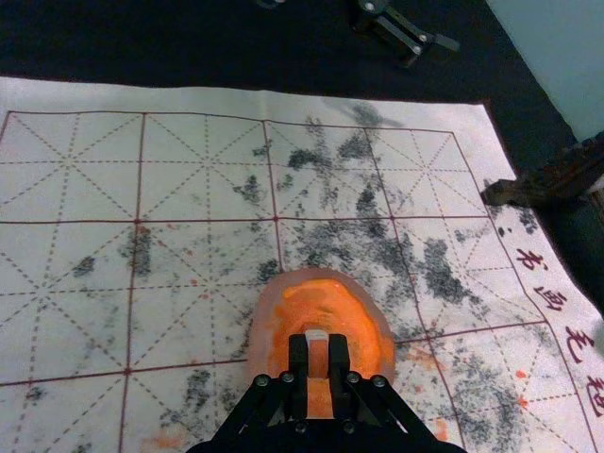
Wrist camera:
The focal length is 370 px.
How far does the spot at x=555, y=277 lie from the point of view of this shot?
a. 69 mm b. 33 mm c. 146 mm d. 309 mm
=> d.
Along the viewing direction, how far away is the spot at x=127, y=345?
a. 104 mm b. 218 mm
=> b.
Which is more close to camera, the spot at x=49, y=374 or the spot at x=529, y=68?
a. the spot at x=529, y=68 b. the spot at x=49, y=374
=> b.
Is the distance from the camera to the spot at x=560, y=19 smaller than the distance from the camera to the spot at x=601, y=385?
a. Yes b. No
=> b.
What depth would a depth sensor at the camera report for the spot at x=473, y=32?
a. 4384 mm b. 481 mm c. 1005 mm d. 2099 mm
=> b.
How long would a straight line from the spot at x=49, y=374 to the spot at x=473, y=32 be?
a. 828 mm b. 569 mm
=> b.
